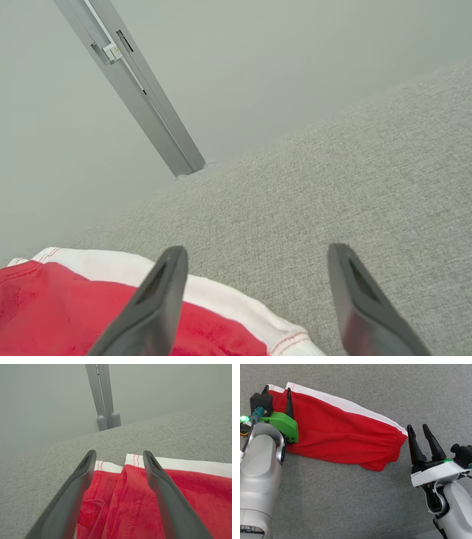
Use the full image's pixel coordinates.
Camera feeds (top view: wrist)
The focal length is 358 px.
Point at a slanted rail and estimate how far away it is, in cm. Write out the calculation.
Pixel: (121, 68)
Endpoints: (105, 75), (141, 50)
Size in the image = sqrt((141 - 105)^2 + (75 - 50)^2) = 44 px
True size ≈ 7.5 cm
Depth = focal length * true size / size in the image = 358 * 7.5 / 44 = 61.0 cm
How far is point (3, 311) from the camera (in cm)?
27.4
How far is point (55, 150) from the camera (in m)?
0.679
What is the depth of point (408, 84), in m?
0.316
